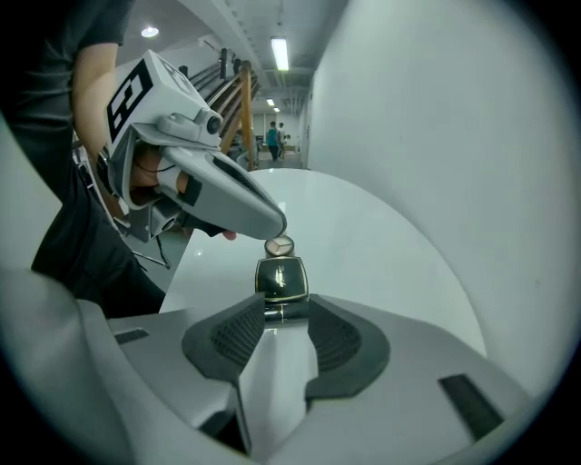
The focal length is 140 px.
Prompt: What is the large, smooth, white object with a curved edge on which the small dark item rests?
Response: A table.

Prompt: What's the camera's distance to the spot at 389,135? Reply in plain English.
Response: Its depth is about 15 inches.

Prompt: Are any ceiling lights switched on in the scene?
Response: Yes, they are lit.

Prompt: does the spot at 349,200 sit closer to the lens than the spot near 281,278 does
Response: No

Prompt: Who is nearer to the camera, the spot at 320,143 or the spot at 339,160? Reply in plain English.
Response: The closer one is the spot at 339,160.

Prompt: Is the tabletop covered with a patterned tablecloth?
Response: No, it is bare.

